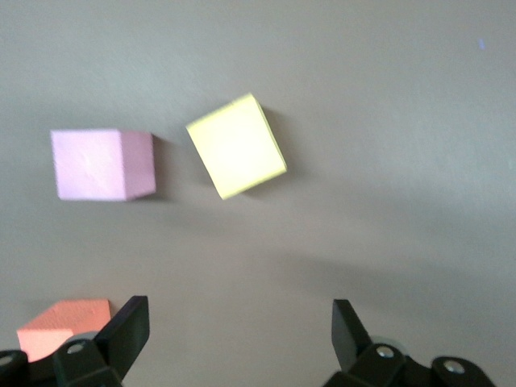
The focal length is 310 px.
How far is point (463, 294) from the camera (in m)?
0.314
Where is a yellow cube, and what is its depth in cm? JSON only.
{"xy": [234, 140], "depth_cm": 25.1}
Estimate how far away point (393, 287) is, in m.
0.320
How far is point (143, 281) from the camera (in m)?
0.346
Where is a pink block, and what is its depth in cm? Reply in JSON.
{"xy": [101, 164], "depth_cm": 26.6}
